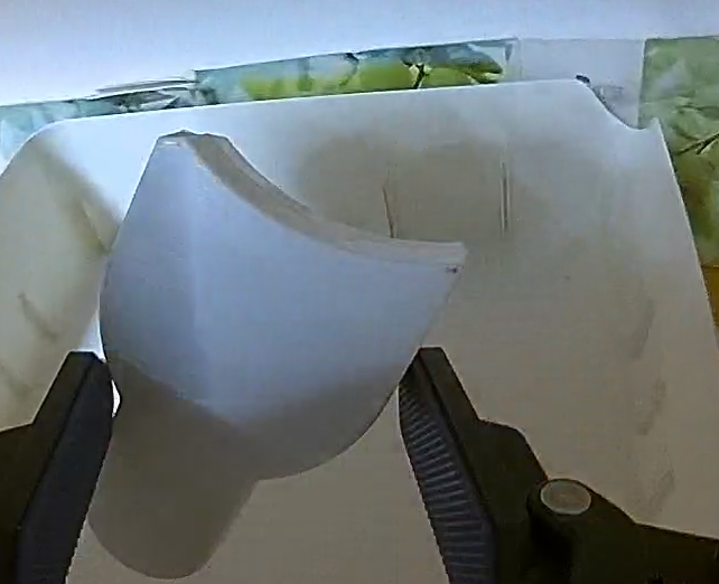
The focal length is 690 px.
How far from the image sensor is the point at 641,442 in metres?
0.26

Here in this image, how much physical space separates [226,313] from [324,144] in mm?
237

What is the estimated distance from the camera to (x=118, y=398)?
11.7cm

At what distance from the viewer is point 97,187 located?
0.37 m

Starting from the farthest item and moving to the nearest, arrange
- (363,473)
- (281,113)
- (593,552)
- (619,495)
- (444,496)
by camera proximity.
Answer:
(281,113) → (363,473) → (619,495) → (444,496) → (593,552)

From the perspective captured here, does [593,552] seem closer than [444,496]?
Yes

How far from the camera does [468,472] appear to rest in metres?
0.09

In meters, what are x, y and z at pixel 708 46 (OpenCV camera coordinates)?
(0.162, -0.103, 0.271)

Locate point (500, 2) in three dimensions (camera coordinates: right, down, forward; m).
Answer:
(0.064, -0.123, 0.278)

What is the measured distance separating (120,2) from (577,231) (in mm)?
255

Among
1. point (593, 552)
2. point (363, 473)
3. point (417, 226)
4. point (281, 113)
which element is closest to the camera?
point (593, 552)

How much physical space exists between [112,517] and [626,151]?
0.26 m

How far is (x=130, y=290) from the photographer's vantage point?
0.350ft

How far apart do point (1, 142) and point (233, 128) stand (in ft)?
0.55

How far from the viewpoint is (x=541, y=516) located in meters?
0.08

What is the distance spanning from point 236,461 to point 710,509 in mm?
138

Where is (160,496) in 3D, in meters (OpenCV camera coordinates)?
(-0.035, 0.038, 0.120)

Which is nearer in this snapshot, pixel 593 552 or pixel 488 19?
pixel 593 552

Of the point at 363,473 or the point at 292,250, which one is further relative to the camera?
the point at 363,473

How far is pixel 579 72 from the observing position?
29.7 cm

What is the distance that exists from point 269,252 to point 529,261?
0.26m

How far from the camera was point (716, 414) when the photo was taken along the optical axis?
0.587 feet

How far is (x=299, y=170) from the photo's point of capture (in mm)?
343
